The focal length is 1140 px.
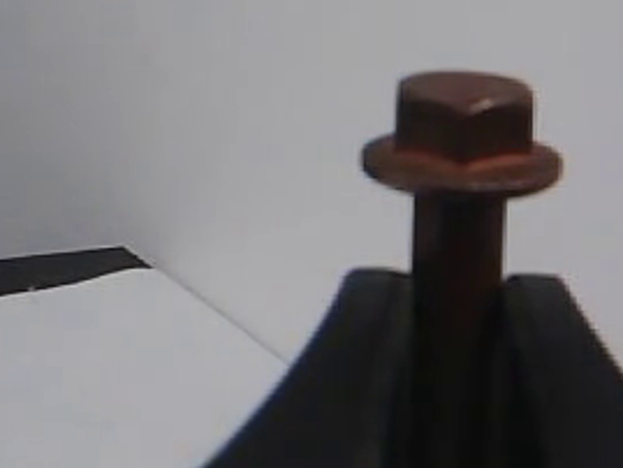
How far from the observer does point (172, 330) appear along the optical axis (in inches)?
33.62

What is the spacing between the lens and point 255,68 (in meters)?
0.877

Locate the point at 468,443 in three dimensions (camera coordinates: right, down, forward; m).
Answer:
(0.016, 0.021, 0.118)

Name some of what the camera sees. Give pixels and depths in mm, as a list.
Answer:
- copper bolt (457, 158): 109 mm

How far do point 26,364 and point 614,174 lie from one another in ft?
1.267

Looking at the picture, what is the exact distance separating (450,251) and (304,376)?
0.072 feet

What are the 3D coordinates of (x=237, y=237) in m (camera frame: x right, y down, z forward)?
(-0.057, 0.002, 0.909)

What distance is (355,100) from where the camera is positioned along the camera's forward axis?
84.5 cm

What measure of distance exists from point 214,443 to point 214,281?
210mm

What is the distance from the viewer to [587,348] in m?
0.100

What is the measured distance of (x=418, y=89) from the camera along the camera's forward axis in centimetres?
11.1

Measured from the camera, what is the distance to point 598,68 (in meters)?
0.751

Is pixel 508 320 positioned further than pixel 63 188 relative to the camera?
No

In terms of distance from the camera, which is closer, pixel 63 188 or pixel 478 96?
pixel 478 96

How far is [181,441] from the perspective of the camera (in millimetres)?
716

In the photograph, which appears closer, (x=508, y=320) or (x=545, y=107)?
(x=508, y=320)

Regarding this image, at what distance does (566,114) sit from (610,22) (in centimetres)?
7.0

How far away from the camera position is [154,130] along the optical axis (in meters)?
0.926
